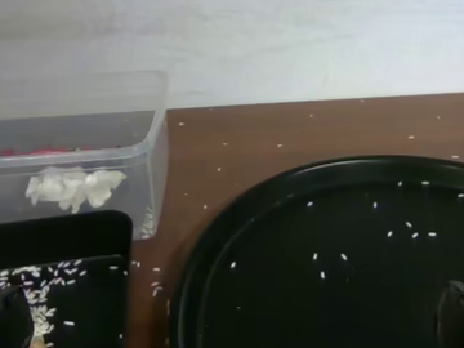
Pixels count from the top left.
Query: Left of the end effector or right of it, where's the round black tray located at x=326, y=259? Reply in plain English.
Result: That's right.
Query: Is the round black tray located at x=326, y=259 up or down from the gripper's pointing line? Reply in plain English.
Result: For pointing at the round black tray located at x=326, y=259, the required vertical shift in gripper coordinates is down.
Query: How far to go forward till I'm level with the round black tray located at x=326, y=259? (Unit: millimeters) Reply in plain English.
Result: The round black tray located at x=326, y=259 is 196 millimeters ahead.
